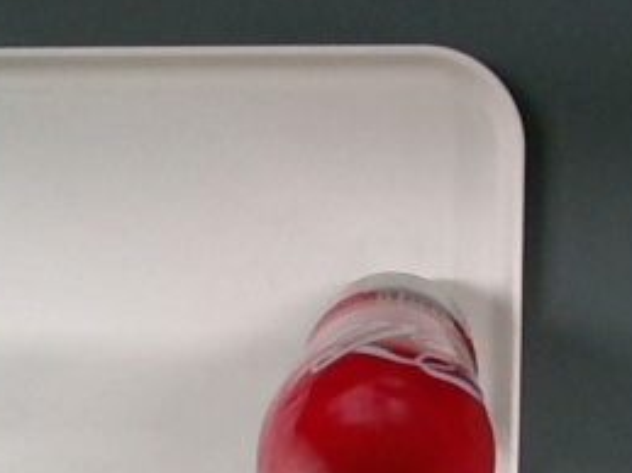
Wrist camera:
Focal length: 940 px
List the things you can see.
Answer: A pale tray, a shiny red rounded object, a dark surface
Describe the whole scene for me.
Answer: A pale, off-white tray with a rounded corner rests on a dark grey-green surface. Near its right side is a shiny red rounded object, possibly a bottle, with a clear and whitish end. The rest of the tray in view is empty.
what is distance of the bottle @ (377, 435) to the camera
Answer: about 17 centimeters
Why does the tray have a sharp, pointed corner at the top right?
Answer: The tray's top right corner is actually rounded, not pointed.
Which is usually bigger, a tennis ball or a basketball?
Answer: A basketball
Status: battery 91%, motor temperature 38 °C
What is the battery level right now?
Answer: 91%
